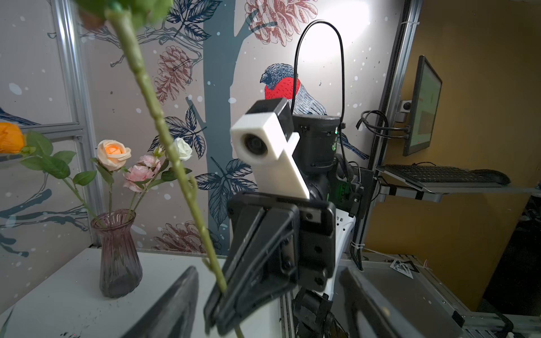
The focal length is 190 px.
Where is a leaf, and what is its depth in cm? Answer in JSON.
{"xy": [83, 177], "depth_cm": 48.2}
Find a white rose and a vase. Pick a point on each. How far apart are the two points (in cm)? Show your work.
White rose: at (113, 154), depth ≈ 35.4 cm
Vase: at (121, 271), depth ≈ 53.7 cm
Difference in the image plane ≈ 32.8 cm
Depth difference = 53.7 − 35.4 = 18.3 cm
Distance = √(difference in the image plane² + depth difference²) = √(32.8² + 18.3²) = 37.6 cm
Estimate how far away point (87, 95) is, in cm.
62.7
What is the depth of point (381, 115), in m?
0.619
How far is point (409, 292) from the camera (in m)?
0.653
